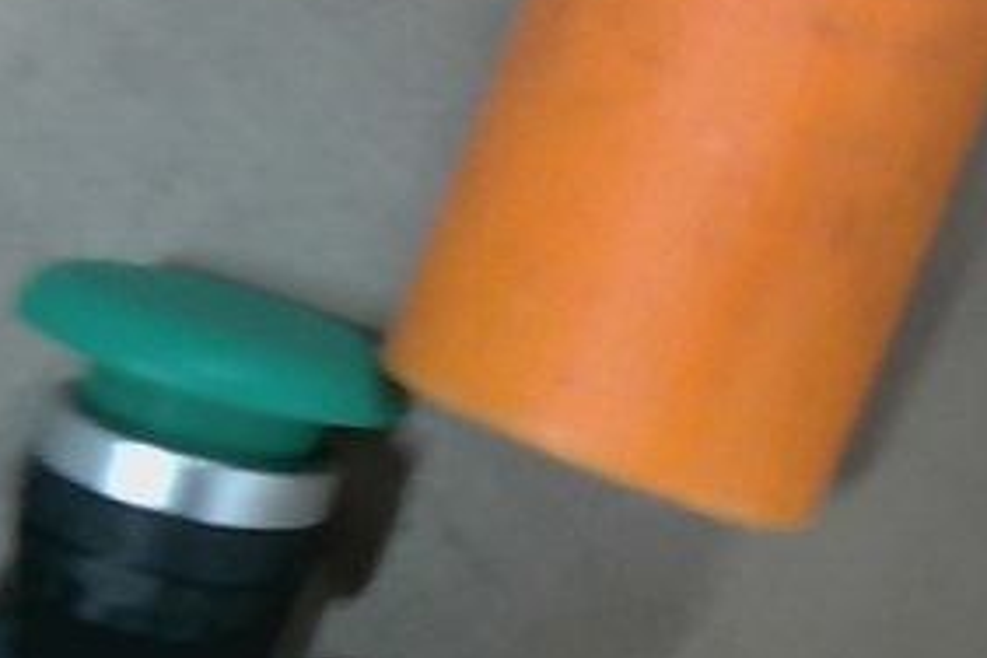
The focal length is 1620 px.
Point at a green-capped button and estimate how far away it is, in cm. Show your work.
Pixel: (218, 369)
Edges: (21, 313), (394, 420)
Size in the image = √((394 - 21)² + (420 - 313)²) = 388 px
True size ≈ 3.5 cm
Depth = focal length · true size / size in the image = 1620 · 3.5 / 388 = 14.6 cm
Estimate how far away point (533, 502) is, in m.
0.19
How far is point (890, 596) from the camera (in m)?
0.19
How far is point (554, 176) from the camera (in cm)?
14.1
